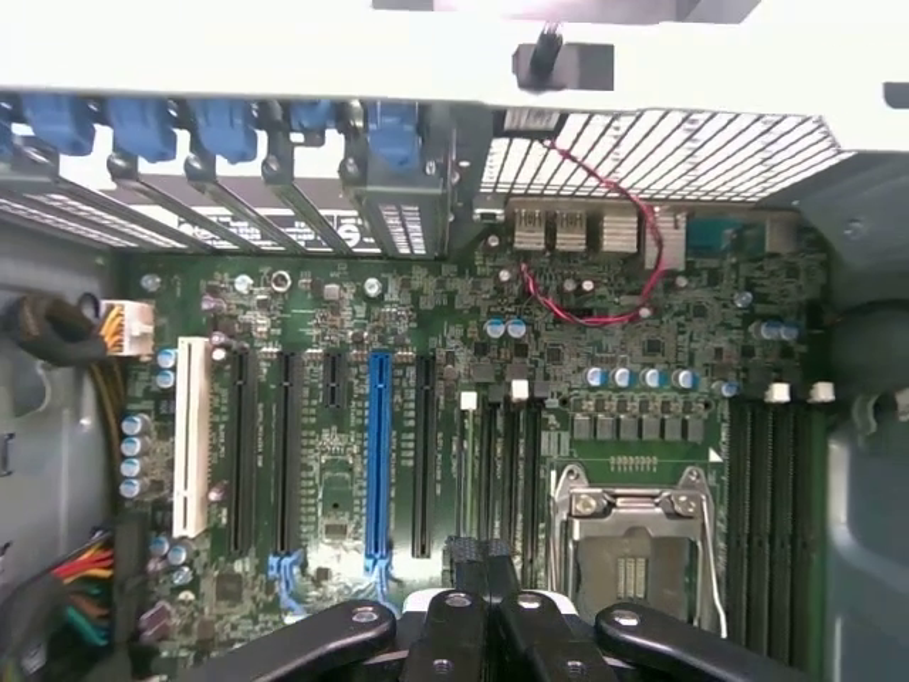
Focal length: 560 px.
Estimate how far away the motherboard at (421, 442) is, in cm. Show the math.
Real size ≈ 31.2 cm
Edge pixels: (122, 452), (815, 430)
Apparent size = √((815 − 122)² + (452 − 430)²) = 693 px
Depth = focal length × real size ÷ apparent size = 560 × 31.2 ÷ 693 = 25.2 cm
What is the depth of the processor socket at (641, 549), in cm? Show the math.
Real size ≈ 7.4 cm
Edge pixels: (552, 546), (715, 552)
Apparent size = √((715 − 552)² + (552 − 546)²) = 163 px
Depth = focal length × real size ÷ apparent size = 560 × 7.4 ÷ 163 = 25.4 cm
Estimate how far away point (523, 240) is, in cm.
24.2
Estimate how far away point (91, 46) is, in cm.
10.3
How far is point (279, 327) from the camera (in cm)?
25.4
